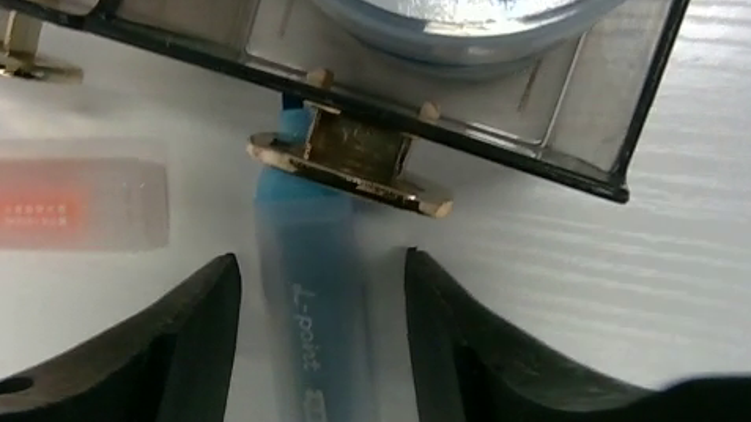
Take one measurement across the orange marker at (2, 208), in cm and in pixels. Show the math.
Physical size ≈ 2.2 cm
Edge pixels: (2, 161), (2, 248)
Size in the image = 248 − 161 = 87 px
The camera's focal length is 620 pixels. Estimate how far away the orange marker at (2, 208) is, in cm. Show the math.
Distance from the camera = focal length × physical size ÷ size in the image = 620 × 2.2 ÷ 87 = 15.7 cm
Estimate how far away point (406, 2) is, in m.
0.073
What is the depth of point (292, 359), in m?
0.145
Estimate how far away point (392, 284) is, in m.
0.152
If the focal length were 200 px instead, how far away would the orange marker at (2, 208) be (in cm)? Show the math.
Distance from the camera = focal length × physical size ÷ size in the image = 200 × 2.2 ÷ 87 = 5.1 cm
